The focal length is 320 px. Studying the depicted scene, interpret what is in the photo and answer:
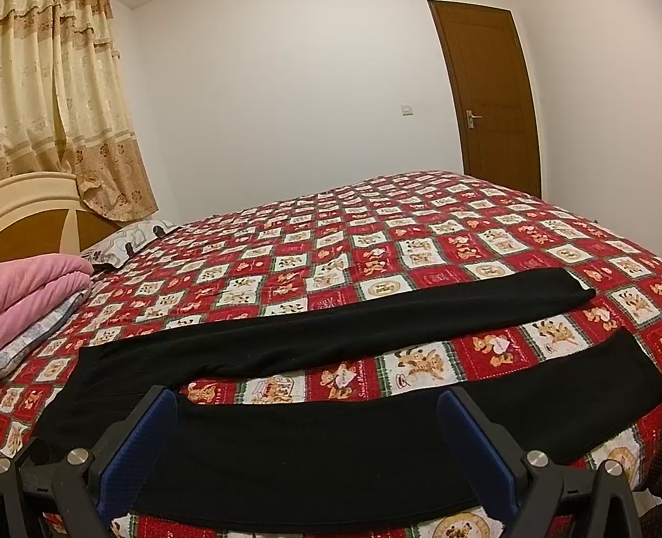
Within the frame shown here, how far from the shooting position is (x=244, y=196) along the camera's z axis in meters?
2.46

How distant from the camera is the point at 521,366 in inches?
11.79

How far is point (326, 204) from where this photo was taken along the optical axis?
133.3 centimetres

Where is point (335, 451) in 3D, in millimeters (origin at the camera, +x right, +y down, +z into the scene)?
(6, 162, 252)

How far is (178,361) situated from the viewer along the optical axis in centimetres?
39.4

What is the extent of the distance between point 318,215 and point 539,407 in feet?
3.13

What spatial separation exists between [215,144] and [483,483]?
8.669 ft

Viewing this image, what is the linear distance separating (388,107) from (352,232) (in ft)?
6.46

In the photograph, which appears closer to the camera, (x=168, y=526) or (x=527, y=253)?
(x=168, y=526)

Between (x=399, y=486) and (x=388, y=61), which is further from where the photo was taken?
(x=388, y=61)

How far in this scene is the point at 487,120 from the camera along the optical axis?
2329 millimetres

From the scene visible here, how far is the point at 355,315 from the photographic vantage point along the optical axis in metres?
0.43

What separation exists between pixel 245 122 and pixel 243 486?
8.246ft

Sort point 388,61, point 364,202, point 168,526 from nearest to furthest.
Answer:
point 168,526
point 364,202
point 388,61

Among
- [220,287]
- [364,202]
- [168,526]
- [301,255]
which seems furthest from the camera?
[364,202]

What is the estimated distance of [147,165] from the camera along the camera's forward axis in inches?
77.81

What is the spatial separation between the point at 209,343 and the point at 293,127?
2.26 m

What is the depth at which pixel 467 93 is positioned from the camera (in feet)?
7.37

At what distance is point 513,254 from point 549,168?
2654mm

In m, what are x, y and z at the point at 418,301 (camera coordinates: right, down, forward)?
(0.127, 0.045, 0.448)

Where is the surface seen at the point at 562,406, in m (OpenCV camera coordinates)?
(0.239, 0.130, 0.236)

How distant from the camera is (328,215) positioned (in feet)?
3.59

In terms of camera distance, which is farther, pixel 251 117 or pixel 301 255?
pixel 251 117
